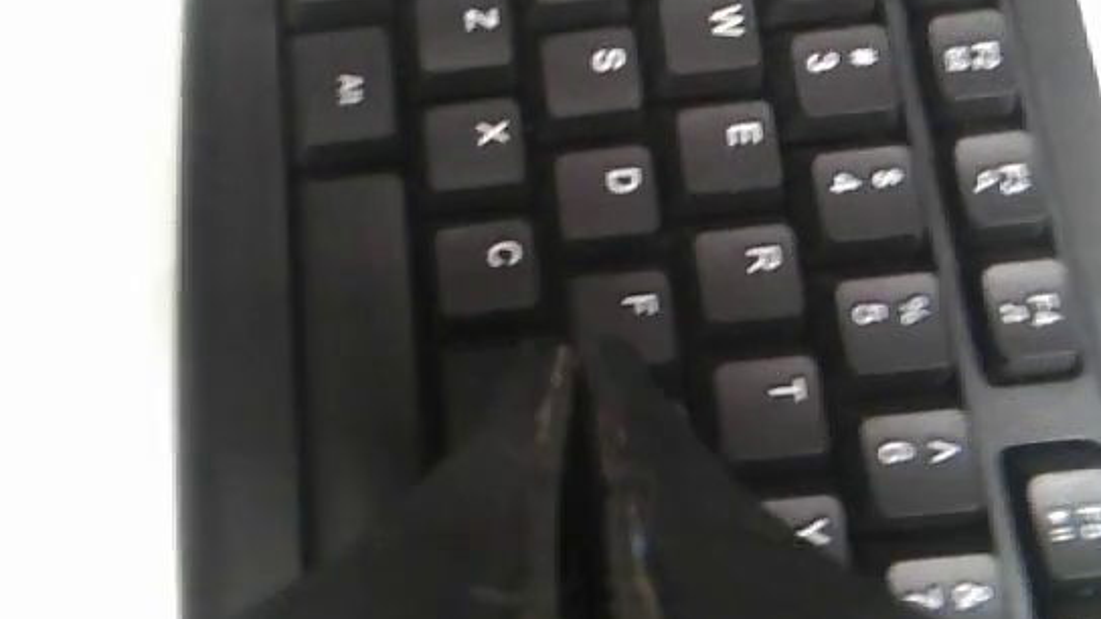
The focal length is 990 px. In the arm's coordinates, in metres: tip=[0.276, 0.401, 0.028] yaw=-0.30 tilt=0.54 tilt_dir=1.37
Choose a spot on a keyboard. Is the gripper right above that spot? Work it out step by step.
Keyboard: at (676, 49)
Going straight down, the gripper lands at: (580, 454)
Offset right in the image ~ 0.013 m
Offset up in the image ~ 0.059 m
Image right, in the arm's axes = (cos(yaw), sin(yaw)) = (cos(-0.30), sin(-0.30)) = (0.955, -0.296)
Image up, in the arm's axes = (-sin(yaw), cos(yaw)) = (0.296, 0.955)
Move = offset right * image right + offset up * image up = 0.013 * (0.955, -0.296) + 0.059 * (0.296, 0.955) = (0.030, 0.052) m
Target = tip + move = (0.276, 0.401) + (0.030, 0.052) = (0.306, 0.453) m
Length of the move = sqrt(0.030**2 + 0.052**2) = 0.060 m
Lined up (within 0.02 m)? 0.060 >= 0.02, so no
